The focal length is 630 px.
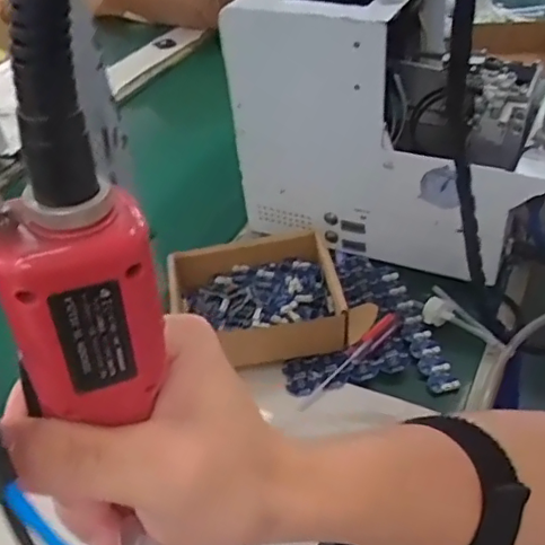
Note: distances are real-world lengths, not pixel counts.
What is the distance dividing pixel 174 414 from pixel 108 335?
0.137ft

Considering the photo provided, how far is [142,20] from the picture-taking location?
4.395ft

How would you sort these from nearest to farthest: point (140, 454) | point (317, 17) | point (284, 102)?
point (140, 454) < point (317, 17) < point (284, 102)

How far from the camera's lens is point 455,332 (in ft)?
2.064

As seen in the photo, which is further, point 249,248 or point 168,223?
point 168,223

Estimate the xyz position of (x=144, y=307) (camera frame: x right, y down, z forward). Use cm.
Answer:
(-3.4, 1.0, 17.3)

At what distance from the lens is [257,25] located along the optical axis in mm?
600

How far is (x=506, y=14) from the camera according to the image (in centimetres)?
133.1

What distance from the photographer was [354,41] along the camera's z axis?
57.3 centimetres

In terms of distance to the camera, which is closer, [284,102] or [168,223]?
[284,102]

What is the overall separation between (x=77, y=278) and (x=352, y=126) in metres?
0.503

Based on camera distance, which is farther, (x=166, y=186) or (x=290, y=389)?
(x=166, y=186)

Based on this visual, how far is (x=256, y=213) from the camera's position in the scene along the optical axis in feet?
2.443

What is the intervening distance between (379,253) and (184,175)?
752mm

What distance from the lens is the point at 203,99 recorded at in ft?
4.117

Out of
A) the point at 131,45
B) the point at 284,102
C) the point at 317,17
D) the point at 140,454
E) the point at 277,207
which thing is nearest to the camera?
the point at 140,454

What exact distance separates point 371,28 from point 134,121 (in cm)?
85.9

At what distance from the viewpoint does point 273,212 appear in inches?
28.79

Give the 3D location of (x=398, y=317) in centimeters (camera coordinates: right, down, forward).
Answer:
(13.0, 4.6, 64.1)

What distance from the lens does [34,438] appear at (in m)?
0.185

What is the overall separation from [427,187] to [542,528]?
384 millimetres

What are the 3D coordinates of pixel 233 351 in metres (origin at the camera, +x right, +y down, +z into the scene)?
(-0.037, 0.075, 0.599)

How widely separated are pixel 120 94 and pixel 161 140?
0.120 m
